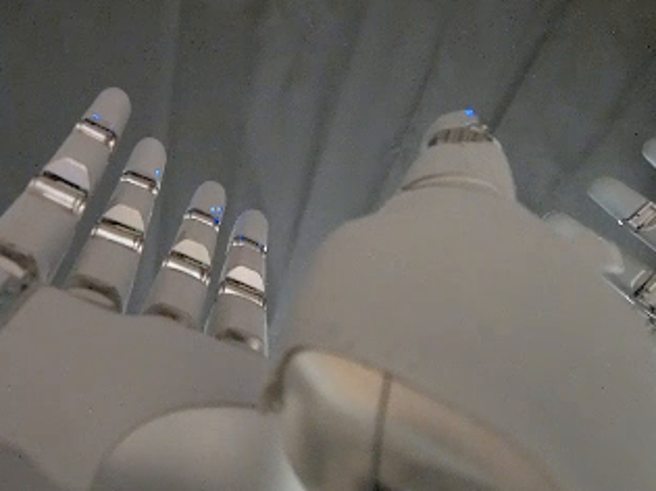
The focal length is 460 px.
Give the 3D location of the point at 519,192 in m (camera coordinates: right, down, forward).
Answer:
(0.215, -0.061, 0.629)

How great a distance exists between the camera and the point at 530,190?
0.63 metres

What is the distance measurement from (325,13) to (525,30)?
199 millimetres

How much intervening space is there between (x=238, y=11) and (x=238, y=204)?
23.7cm

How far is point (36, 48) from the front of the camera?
505 mm

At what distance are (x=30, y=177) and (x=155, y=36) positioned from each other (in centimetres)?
29.7

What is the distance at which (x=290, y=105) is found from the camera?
56.0 cm

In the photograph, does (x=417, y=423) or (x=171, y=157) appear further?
(x=171, y=157)

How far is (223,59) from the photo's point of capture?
52.6cm

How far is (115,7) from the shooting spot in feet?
1.59

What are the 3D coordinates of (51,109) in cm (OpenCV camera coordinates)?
(-37.3, -17.2, 55.0)

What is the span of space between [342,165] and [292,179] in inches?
2.56

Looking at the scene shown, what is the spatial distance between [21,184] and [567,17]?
70.7cm

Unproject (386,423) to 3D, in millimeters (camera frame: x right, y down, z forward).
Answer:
(5, 16, 51)

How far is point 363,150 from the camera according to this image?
23.45 inches

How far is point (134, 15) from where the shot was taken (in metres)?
0.49

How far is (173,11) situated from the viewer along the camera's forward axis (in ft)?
1.62

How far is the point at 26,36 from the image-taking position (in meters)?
0.50

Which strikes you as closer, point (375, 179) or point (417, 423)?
point (417, 423)

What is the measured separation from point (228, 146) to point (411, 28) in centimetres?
24.3
